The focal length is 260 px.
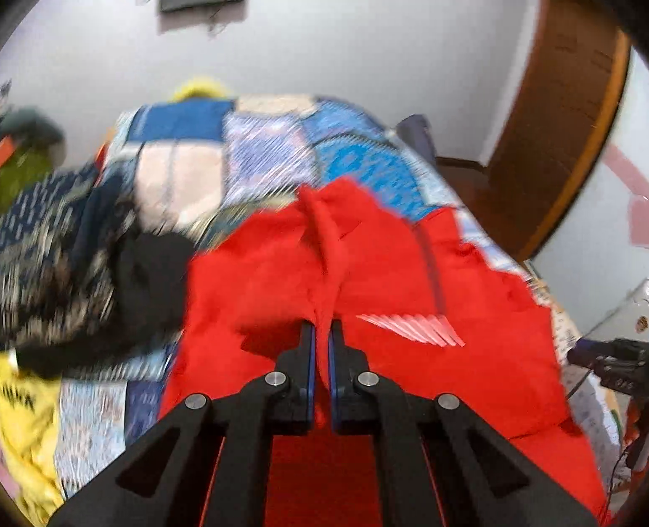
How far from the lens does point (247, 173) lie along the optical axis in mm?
433

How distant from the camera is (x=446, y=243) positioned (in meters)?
0.32

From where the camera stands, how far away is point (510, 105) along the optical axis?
1.29 metres

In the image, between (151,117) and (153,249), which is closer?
(153,249)

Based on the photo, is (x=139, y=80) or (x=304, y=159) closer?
(x=304, y=159)

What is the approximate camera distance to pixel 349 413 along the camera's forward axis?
0.06 m

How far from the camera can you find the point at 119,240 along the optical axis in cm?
24.1

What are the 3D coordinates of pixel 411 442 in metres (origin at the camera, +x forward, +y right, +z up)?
(0.049, 0.021, -0.043)

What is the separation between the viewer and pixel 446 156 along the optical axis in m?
1.67

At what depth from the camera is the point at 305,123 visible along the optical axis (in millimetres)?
515

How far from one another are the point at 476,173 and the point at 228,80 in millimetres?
1920

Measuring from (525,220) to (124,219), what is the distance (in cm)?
207.6

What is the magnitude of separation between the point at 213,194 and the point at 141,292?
245mm

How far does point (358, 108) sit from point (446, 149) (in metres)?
1.32

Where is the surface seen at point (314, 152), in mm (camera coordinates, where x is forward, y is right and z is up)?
(437, -18, 200)

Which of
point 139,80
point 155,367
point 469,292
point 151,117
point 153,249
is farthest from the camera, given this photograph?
point 139,80

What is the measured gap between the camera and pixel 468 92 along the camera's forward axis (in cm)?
124.7

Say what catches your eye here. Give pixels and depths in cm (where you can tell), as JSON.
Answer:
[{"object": "brown wooden door", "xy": [561, 119]}, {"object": "yellow garment", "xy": [23, 434]}, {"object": "red jacket", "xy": [406, 278], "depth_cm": 27.6}, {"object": "patchwork bedspread", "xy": [258, 152], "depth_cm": 45.4}]
